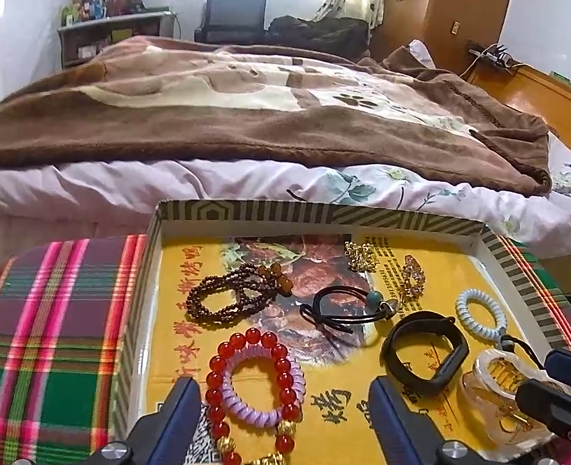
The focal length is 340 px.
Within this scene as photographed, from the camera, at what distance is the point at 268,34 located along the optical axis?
2112 millimetres

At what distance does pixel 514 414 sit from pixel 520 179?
832 millimetres

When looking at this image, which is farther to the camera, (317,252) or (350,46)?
(350,46)

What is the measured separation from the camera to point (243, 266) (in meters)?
0.25

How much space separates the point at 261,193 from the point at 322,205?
198 millimetres

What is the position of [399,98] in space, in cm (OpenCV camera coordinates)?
(42.5, -52.3, 118.7)

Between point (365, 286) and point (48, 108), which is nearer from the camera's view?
point (365, 286)

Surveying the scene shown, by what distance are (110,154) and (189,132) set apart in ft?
0.48

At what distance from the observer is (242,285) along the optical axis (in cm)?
24.5

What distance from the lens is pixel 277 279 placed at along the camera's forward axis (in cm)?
24.9

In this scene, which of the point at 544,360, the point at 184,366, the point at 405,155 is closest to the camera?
the point at 184,366

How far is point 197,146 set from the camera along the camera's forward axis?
52.0 cm

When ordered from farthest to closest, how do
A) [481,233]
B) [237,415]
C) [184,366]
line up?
1. [481,233]
2. [184,366]
3. [237,415]

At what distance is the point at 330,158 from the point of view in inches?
22.73

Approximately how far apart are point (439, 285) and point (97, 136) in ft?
1.81

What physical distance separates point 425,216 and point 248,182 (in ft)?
0.85

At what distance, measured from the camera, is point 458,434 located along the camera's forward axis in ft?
0.56

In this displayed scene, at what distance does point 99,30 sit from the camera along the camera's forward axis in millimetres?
1801

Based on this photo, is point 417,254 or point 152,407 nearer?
point 152,407

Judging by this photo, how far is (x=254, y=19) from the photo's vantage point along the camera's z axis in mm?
2123

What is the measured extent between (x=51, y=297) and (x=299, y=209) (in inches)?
8.57

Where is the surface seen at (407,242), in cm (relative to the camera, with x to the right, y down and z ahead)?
(12.0, 0.7, 32.3)

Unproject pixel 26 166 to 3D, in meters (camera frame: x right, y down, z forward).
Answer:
(-0.403, -0.124, 0.421)
